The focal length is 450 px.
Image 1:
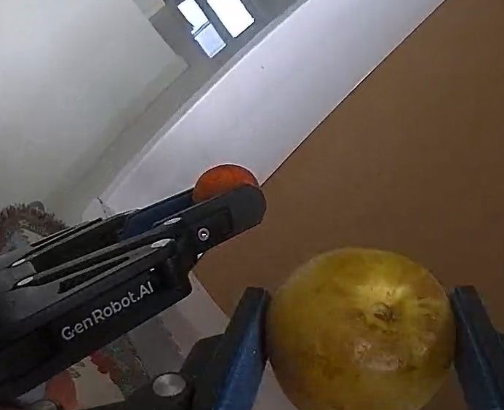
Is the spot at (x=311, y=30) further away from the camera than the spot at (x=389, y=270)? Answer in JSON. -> {"result": true}
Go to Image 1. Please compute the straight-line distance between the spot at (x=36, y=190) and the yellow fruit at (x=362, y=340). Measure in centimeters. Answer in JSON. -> {"result_cm": 208.4}
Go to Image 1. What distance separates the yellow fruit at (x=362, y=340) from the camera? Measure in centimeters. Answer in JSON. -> {"result_cm": 8.9}
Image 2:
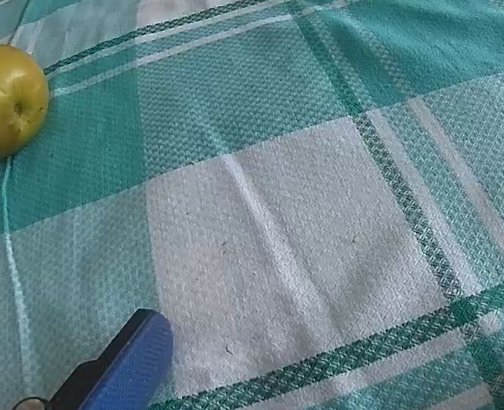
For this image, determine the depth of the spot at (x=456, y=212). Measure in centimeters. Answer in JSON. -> {"result_cm": 12.3}
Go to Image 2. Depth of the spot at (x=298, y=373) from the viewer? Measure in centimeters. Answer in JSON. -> {"result_cm": 10.8}
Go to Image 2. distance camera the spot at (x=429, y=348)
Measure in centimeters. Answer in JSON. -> {"result_cm": 10.3}
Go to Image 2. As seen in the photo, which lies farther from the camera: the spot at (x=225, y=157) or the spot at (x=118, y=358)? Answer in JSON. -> {"result": "spot at (x=225, y=157)"}
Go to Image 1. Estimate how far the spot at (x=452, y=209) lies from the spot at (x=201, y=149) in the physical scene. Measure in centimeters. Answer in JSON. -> {"result_cm": 17.5}
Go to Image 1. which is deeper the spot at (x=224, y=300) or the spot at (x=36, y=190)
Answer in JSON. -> {"result": "spot at (x=36, y=190)"}
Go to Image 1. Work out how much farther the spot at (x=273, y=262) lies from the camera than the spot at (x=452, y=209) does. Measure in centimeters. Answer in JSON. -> {"result_cm": 5.8}
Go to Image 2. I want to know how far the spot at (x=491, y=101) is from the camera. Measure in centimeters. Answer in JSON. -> {"result_cm": 14.3}
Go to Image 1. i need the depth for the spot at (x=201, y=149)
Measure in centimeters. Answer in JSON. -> {"result_cm": 31.7}
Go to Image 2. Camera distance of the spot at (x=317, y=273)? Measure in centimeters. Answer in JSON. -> {"result_cm": 12.3}
